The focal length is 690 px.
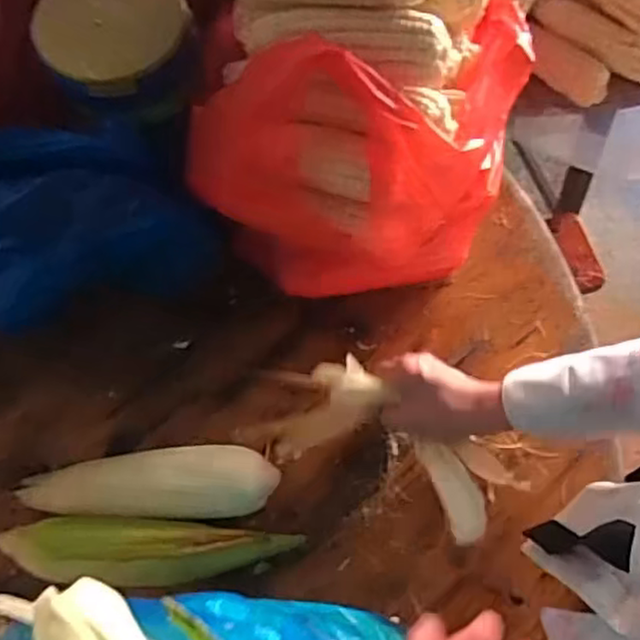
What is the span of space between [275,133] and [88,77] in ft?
0.523

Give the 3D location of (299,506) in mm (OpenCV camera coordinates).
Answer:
(-14, 175, 631)

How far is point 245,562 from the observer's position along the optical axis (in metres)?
0.587

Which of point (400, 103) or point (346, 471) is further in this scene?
point (346, 471)

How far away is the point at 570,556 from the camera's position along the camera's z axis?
469mm

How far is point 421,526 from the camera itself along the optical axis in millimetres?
602

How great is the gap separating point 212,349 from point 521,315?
1.026 feet

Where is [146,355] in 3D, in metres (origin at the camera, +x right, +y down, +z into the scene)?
(-0.166, 0.041, 0.727)

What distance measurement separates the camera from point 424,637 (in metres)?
0.246

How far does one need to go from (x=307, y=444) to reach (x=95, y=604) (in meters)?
0.318

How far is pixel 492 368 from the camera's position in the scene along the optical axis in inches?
25.62

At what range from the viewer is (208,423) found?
2.183 ft

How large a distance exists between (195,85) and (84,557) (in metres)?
0.407

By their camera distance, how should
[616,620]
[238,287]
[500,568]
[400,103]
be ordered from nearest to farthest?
1. [616,620]
2. [400,103]
3. [500,568]
4. [238,287]

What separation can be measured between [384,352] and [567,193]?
2.555ft

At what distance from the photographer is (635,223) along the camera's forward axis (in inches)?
60.94

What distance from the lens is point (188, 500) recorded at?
597 millimetres

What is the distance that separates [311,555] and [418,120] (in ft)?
1.226

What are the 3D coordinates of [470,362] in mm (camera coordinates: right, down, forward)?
(150, 44, 655)

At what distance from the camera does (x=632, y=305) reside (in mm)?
1486

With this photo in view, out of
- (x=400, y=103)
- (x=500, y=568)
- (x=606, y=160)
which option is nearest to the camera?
(x=400, y=103)

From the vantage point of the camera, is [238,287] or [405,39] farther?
[238,287]
